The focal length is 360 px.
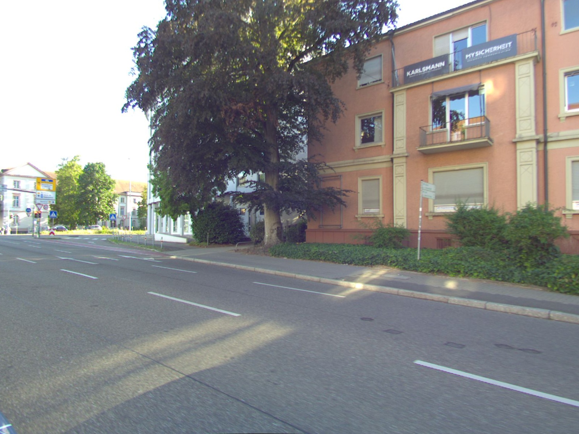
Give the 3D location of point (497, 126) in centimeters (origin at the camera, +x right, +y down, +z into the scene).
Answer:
(858, -367, 1574)

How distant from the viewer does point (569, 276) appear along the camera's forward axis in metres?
9.25

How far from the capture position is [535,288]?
31.7 ft

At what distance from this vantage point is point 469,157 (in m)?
16.3

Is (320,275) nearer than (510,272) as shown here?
No

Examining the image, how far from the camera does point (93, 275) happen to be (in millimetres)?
10728

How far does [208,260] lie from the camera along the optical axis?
54.9 feet

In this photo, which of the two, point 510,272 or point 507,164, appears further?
point 507,164

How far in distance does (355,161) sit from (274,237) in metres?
6.08

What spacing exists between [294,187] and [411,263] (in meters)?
7.18

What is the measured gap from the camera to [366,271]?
41.5 ft

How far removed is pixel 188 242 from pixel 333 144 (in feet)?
56.7

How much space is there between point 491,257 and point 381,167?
862 centimetres

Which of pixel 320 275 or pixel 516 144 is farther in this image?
pixel 516 144

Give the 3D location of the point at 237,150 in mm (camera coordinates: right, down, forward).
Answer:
(-2370, -2932, 16234)

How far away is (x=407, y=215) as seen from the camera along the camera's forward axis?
1781 centimetres

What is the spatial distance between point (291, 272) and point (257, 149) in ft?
25.3

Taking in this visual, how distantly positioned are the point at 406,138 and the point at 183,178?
11.6 m

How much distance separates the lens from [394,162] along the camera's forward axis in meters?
18.2

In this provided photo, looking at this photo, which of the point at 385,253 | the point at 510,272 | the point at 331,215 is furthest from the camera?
the point at 331,215

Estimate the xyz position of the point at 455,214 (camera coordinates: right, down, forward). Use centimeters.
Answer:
(720, -11, 1639)

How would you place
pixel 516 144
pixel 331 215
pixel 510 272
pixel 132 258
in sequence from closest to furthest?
pixel 510 272 < pixel 516 144 < pixel 132 258 < pixel 331 215

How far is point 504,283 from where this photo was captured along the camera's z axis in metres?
10.2
